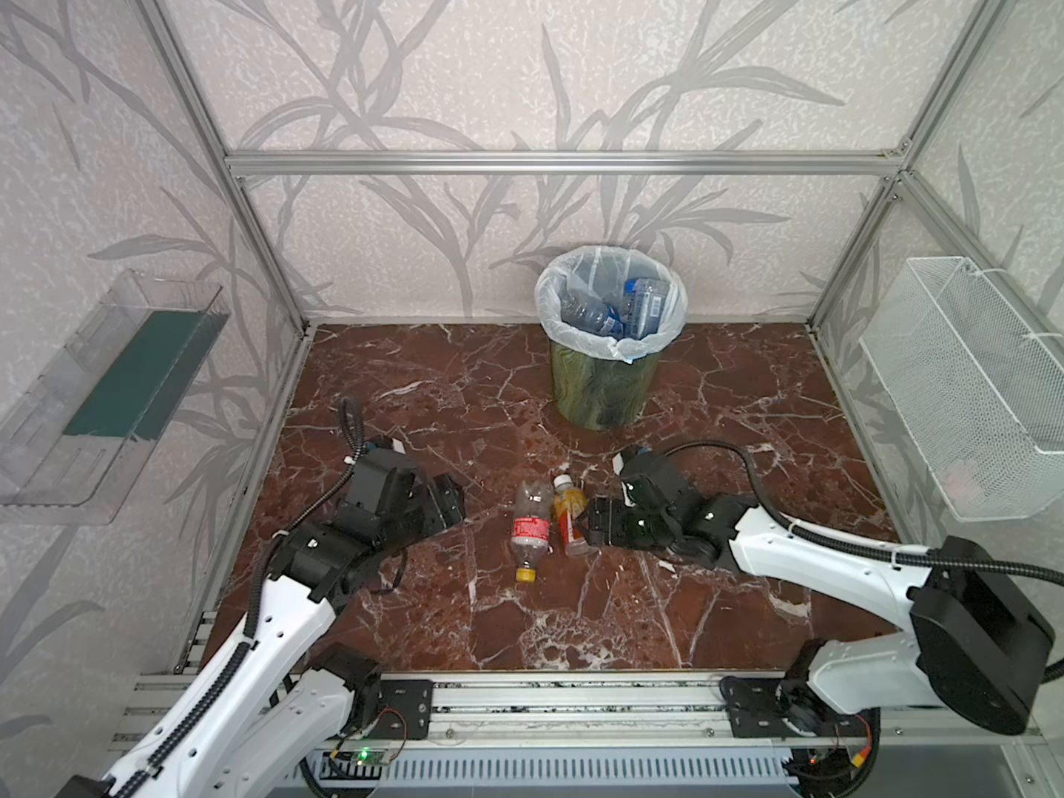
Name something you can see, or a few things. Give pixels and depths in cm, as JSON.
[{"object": "clear crumpled bottle white cap", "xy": [580, 307], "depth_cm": 97.8}, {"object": "orange drink bottle", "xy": [569, 501], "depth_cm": 89.8}, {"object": "clear ribbed bottle blue cap", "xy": [648, 296], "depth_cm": 91.3}, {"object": "white plastic bin liner", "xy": [609, 265], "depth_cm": 98.8}, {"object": "aluminium base rail", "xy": [416, 728], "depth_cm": 73.3}]
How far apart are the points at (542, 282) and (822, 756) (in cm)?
81.1
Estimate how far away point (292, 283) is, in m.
1.19
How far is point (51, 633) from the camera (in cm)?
64.7
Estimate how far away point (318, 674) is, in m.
0.64
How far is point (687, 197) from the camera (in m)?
1.06
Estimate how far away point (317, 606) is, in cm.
49.2
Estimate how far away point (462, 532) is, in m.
0.92
